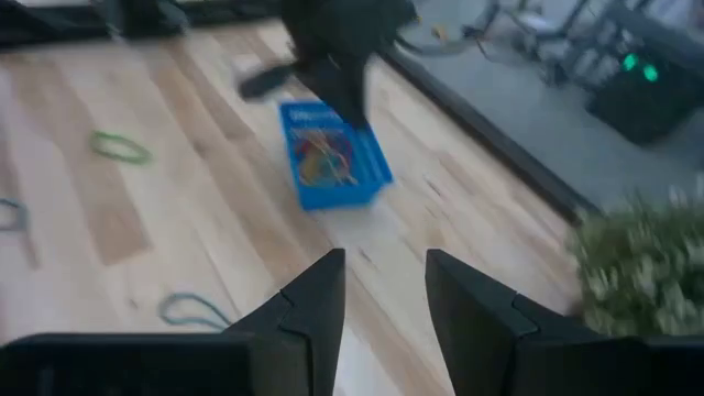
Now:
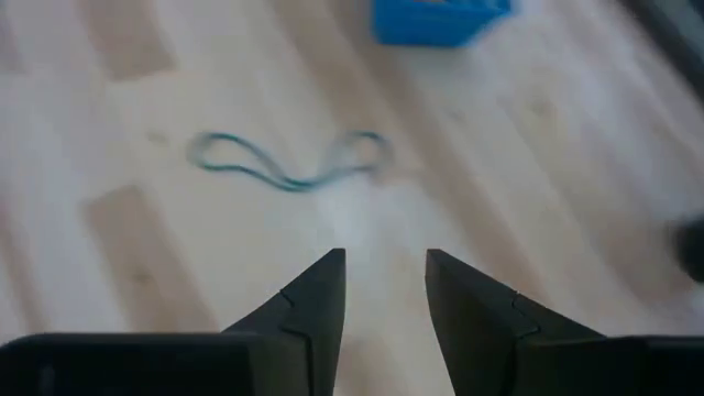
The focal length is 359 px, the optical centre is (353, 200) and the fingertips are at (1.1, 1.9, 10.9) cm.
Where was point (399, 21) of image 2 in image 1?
[315, 196]
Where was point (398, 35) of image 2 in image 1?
[316, 202]
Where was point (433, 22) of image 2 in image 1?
[338, 193]
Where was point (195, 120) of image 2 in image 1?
[164, 285]
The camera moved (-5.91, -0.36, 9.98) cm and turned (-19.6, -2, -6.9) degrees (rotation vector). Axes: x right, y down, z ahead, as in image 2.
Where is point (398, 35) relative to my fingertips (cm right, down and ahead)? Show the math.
Same point in image 1: (316, 202)
Lens distortion: small
Without the rotation = (316, 202) rotated by (19.6, 2, 6.9) degrees = (335, 71)
Shift in x = 335 - 398 = -63 px
Pixels from centre = 335 - 353 = -18 px
Depth = (focal length * move right - pixels from centre * move ahead) / shift = (359 * (-5.91) - (-18) * 9.98) / (-63) = (-2121.69 - (-179.64)) / (-63) = -1942.05 / (-63) = 30.8 cm
Right of the camera = (x - centre x) * depth / focal length = (398 - 353) * 30.8 / 359 = 3.9 cm
Down from the camera = (y - centre y) * depth / focal length = (35 - 200) * 30.8 / 359 = -14.2 cm
Offset = (right, down, depth) - fingertips = (3.9, -14.2, 30.8) - (1.1, 1.9, 10.9) = (2.8, -16.1, 19.9) cm
Would closing now pinch that exact spot? no
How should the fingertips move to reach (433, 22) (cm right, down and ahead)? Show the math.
Same point in image 1: (338, 193)
Lens distortion: small
Without the rotation = (338, 193) rotated by (19.6, 2, 6.9) degrees = (359, 63)
Shift in x = 359 - 433 = -74 px
Pixels from centre = 359 - 353 = 6 px
Depth = (focal length * move right - pixels from centre * move ahead) / shift = (359 * (-5.91) - 6 * 9.98) / (-74) = (-2121.69 - 59.88) / (-74) = -2181.57 / (-74) = 29.5 cm
Right of the camera = (x - centre x) * depth / focal length = (433 - 353) * 29.5 / 359 = 6.6 cm
Down from the camera = (y - centre y) * depth / focal length = (22 - 200) * 29.5 / 359 = -14.6 cm
Offset = (right, down, depth) - fingertips = (6.6, -14.6, 29.5) - (1.1, 1.9, 10.9) = (5.5, -16.5, 18.6) cm
Would closing now pinch that exact spot? no
